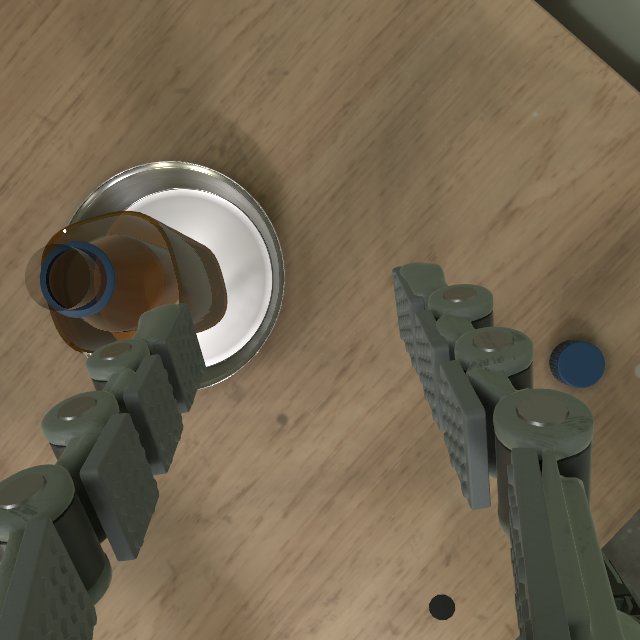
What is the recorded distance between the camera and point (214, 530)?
1.352 ft

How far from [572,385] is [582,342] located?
30mm

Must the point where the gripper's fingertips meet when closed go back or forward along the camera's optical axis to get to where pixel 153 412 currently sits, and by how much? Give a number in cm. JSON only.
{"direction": "back", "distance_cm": 2.5}

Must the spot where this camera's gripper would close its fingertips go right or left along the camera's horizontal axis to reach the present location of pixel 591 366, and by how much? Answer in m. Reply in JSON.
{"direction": "right", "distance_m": 0.188}

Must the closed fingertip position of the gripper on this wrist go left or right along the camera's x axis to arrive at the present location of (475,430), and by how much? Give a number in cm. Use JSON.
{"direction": "right", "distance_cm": 3.3}

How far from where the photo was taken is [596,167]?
395mm

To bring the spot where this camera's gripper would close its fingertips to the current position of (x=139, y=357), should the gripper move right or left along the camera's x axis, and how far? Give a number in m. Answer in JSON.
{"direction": "left", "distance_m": 0.036}

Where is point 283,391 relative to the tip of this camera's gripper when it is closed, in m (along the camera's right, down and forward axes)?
(-0.020, 0.044, 0.258)

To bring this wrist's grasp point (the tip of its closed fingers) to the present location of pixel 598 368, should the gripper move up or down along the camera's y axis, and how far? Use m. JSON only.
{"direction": "down", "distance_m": 0.025}

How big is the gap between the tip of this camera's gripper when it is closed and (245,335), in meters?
0.251

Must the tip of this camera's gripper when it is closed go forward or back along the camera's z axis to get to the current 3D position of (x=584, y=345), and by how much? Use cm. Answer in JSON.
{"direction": "forward", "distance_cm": 23.2}

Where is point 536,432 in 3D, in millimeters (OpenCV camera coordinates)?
(33, 17, 86)

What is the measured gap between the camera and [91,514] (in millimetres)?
108

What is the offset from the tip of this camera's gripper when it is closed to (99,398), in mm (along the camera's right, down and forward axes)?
(-39, 9, -31)

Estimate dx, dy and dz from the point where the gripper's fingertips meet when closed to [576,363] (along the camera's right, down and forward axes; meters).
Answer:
(0.179, 0.022, 0.233)

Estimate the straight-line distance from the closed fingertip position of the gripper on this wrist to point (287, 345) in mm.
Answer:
258

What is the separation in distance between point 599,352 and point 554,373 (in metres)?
0.032

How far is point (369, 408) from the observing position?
40.5cm

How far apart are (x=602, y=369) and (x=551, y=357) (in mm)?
32

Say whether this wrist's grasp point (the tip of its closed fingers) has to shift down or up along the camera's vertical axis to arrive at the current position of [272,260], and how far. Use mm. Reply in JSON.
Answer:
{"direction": "up", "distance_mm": 48}
